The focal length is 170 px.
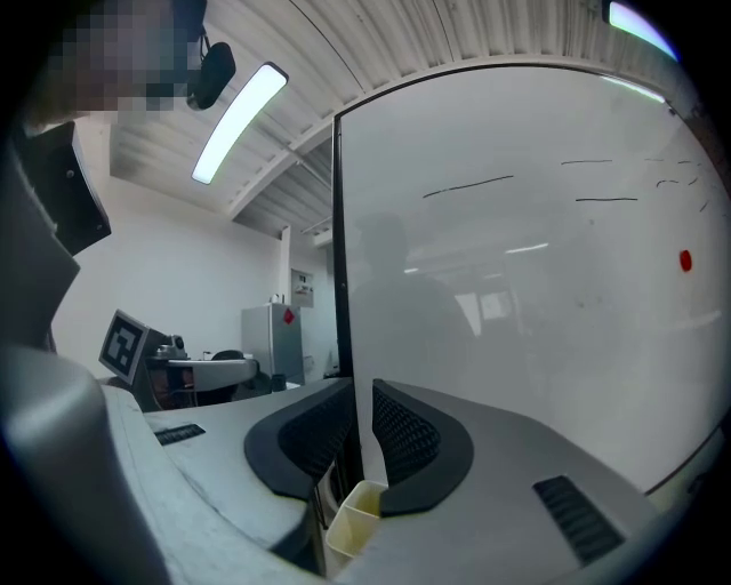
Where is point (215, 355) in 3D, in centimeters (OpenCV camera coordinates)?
(-88.2, 38.2, 80.2)

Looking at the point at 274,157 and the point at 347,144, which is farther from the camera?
the point at 274,157

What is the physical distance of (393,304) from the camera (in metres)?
0.207

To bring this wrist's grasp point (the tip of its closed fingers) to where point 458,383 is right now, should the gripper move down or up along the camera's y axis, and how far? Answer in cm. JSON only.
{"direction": "down", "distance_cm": 4.5}

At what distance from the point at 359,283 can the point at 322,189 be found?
2.611m

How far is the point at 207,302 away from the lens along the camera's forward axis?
178.8 centimetres

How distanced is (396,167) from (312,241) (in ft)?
11.582

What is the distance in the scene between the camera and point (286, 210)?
2608mm

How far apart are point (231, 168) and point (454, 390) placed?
276.0cm

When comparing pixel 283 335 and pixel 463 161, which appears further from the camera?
pixel 283 335

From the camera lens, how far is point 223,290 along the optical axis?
2.009 m

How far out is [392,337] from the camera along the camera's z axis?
0.660ft

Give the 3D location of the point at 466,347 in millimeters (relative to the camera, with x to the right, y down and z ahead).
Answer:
(107, 59, 161)

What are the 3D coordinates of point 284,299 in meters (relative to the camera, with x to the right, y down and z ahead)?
(-1.305, 0.140, 2.705)

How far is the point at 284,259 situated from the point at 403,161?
10.084 ft

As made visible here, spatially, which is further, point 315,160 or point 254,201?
point 254,201

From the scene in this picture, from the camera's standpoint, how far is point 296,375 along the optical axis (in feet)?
6.919

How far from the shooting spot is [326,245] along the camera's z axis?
3772 millimetres

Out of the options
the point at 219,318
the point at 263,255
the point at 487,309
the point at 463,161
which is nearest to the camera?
the point at 487,309

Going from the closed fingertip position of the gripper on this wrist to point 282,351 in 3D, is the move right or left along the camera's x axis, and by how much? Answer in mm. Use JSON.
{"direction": "left", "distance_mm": 1002}

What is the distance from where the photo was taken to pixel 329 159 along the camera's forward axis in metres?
1.775

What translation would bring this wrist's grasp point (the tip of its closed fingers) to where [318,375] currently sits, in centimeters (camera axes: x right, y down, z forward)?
(-83.0, 147.5, 280.7)

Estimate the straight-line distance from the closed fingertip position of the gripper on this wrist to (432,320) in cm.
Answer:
11.4

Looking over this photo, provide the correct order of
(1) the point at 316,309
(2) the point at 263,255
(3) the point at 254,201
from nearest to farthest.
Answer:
(3) the point at 254,201, (2) the point at 263,255, (1) the point at 316,309

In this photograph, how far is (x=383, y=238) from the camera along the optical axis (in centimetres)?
22.7

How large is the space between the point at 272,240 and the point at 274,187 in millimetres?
1041

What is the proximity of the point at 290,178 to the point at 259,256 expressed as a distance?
1.351 meters
